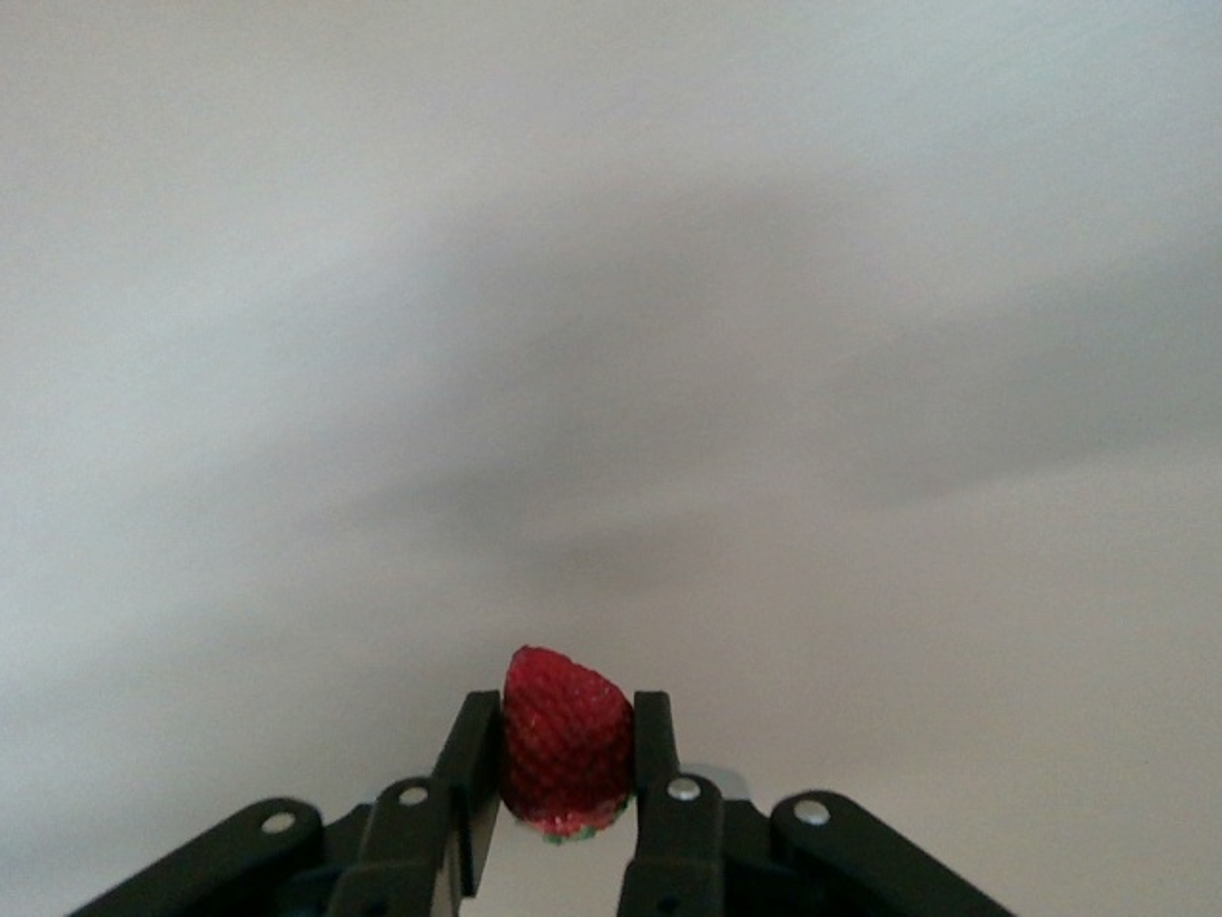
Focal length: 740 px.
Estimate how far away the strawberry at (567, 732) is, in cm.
14.5
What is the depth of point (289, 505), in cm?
30.8
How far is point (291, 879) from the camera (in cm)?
10.3
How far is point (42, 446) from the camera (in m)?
0.323
